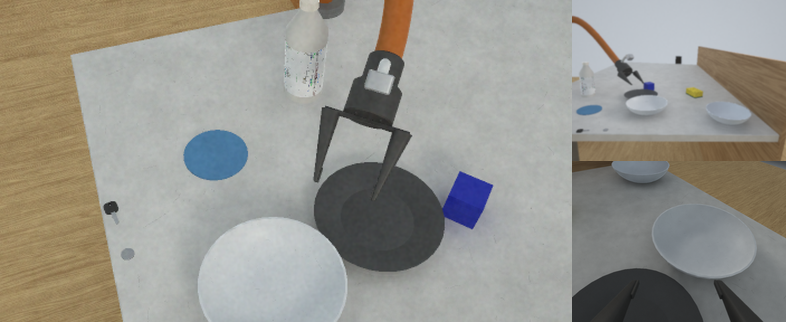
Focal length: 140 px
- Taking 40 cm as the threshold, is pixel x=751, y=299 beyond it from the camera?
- Nope
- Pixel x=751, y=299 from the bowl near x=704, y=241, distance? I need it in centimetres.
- 13.2 cm
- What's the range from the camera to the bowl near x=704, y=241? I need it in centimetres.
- 29.8 cm
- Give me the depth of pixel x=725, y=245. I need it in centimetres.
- 29.1 cm
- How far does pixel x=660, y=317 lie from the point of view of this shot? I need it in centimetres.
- 19.0 cm
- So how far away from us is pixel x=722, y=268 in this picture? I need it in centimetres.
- 24.5 cm
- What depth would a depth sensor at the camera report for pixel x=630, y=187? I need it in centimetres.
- 43.8 cm
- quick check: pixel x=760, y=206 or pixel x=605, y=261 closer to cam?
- Pixel x=605, y=261
